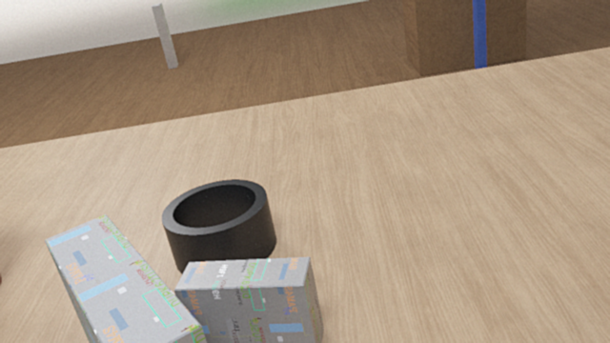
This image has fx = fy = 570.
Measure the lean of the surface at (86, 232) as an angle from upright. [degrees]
90°
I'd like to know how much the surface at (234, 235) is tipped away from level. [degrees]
90°
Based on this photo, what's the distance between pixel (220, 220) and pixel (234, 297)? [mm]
196 millimetres
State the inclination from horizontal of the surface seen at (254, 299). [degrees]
90°
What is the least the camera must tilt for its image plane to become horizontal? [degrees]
64°
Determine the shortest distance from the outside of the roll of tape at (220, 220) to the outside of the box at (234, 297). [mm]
63 millimetres
